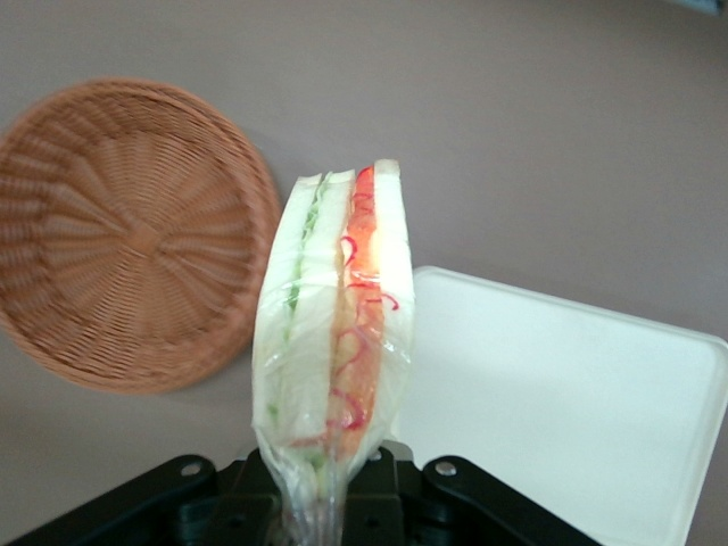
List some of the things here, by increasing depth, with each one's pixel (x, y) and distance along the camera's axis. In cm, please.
- brown wicker basket: [138, 223], 44.6 cm
- white plastic tray: [607, 421], 48.4 cm

